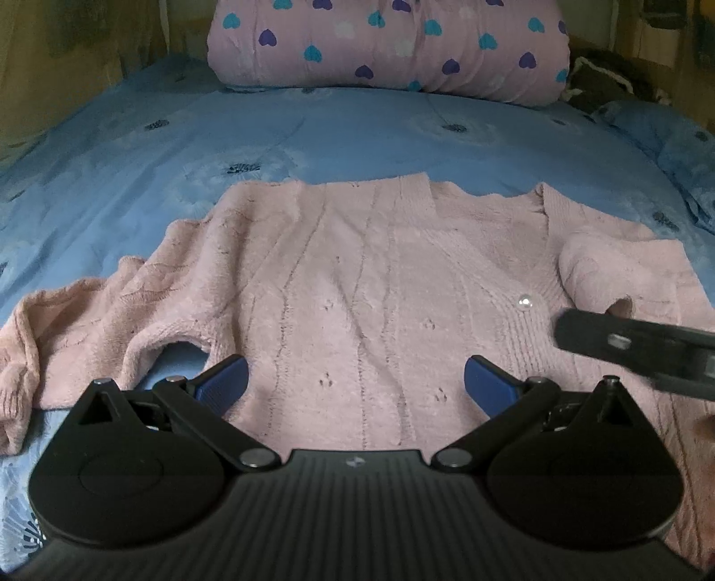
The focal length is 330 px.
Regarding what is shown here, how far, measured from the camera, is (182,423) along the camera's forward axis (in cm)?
7.1

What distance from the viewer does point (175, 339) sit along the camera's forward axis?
0.524 ft

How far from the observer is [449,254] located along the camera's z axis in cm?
25.3

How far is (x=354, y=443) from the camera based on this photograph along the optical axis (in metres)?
0.145

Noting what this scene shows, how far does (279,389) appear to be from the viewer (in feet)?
0.544

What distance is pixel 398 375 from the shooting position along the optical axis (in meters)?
0.176

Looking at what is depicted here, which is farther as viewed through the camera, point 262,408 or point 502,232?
point 502,232

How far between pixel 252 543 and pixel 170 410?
0.165 ft

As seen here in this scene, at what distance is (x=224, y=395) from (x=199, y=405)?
0.032 m

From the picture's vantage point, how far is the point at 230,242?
0.744ft

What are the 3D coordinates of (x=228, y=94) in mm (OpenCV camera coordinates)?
(-326, -470, 702)

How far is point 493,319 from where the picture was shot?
0.679 ft

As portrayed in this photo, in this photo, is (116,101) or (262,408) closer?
(262,408)

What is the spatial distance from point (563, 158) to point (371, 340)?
0.480 m

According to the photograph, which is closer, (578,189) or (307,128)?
(578,189)

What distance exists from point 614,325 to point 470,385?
13.3 cm

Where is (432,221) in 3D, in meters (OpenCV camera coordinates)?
(0.066, -0.052, 0.285)

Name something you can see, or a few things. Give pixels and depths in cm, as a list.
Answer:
- pink knitted cardigan (357, 291): 22.2 cm
- rolled pink quilt (389, 45): 57.9 cm
- pearly button (525, 303): 21.5 cm
